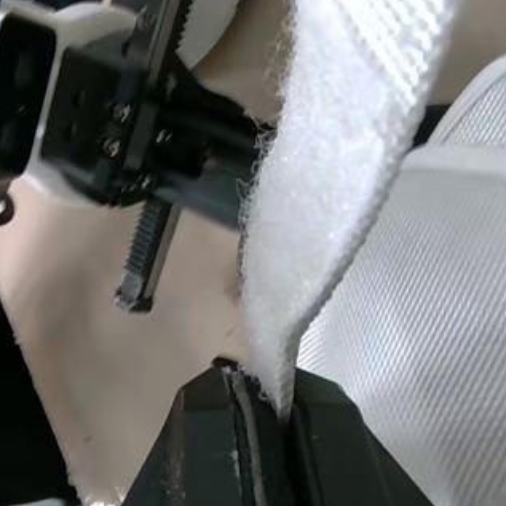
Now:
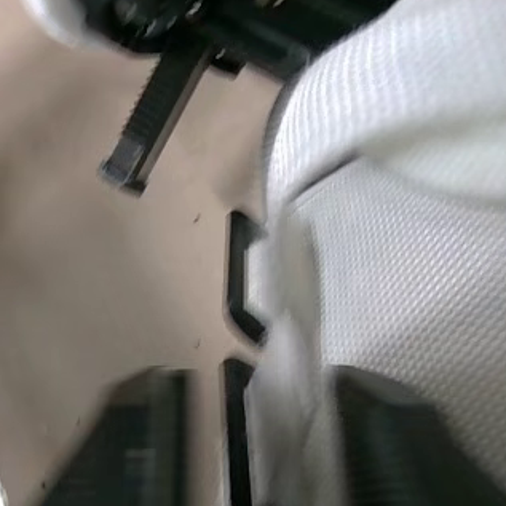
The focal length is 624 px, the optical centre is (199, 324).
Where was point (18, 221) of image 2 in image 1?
[98, 332]
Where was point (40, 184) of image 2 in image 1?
[110, 298]
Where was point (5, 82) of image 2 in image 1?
[76, 209]
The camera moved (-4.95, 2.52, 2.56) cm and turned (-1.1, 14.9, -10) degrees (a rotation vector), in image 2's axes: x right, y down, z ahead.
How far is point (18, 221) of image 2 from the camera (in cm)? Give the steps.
Match in image 1: (98, 332)
Lens distortion: small
With the camera's turn undone = (98, 332) rotated by (1.1, -14.9, 10) degrees = (-78, 286)
Disparity in x = -78 - 18 = -96 px
Pixels from centre = -78 - 199 = -277 px
Depth = (focal length * move right - pixels from centre * move ahead) / disparity = (624 * (-4.95) - (-277) * 2.56) / (-96) = (-3088.8 - (-709.12)) / (-96) = -2379.68 / (-96) = 24.8 cm
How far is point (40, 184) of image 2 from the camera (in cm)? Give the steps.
Match in image 1: (110, 298)
Lens distortion: small
With the camera's turn undone = (110, 298) rotated by (1.1, -14.9, 10) degrees = (-58, 252)
Disparity in x = -58 - 40 = -98 px
Pixels from centre = -58 - 199 = -257 px
Depth = (focal length * move right - pixels from centre * move ahead) / disparity = (624 * (-4.95) - (-257) * 2.56) / (-98) = (-3088.8 - (-657.92)) / (-98) = -2430.88 / (-98) = 24.8 cm
